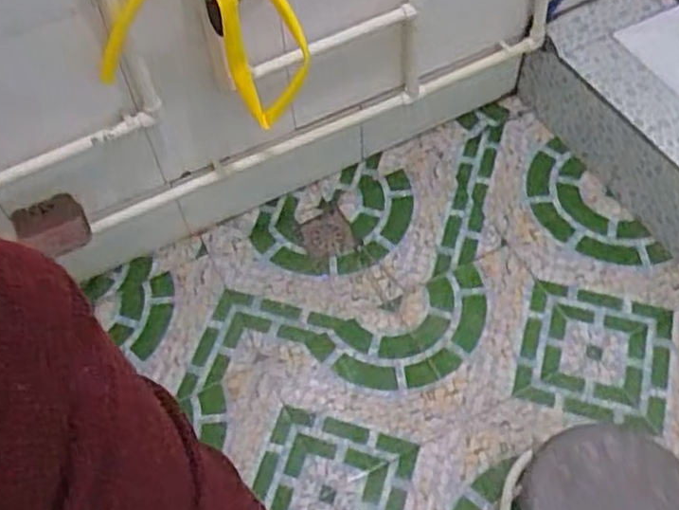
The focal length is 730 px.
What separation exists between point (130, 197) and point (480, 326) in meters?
0.75

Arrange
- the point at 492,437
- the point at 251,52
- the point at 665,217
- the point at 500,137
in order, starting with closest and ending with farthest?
the point at 251,52
the point at 492,437
the point at 665,217
the point at 500,137

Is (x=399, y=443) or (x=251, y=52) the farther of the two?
(x=399, y=443)

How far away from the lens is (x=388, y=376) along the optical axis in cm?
144.8

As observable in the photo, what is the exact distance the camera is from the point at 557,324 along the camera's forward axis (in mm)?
1486

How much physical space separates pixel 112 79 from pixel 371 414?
2.566 feet

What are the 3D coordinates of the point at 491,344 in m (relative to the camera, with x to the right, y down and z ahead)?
(0.306, 0.179, 1.478)

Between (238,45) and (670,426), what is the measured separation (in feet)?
3.42

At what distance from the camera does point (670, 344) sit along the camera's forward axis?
1469mm

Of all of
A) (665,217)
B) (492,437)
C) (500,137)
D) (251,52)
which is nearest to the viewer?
(251,52)

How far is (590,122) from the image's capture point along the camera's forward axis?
1.59m

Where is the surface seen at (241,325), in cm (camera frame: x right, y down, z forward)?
(-20.2, 14.4, 148.8)

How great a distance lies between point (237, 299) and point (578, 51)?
2.908ft

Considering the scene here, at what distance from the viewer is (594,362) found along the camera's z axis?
1.44 meters

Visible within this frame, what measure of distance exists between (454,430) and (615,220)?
0.60m

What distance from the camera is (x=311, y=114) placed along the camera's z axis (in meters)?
1.61

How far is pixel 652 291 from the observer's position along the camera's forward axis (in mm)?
1516

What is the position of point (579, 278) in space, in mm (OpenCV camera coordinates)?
(499, 48, 1539)

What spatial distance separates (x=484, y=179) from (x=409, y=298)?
33.9 cm

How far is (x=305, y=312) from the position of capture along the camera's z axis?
153.5 cm

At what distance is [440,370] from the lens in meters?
1.45

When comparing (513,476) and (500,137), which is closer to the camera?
(513,476)

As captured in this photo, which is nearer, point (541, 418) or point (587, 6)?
point (541, 418)
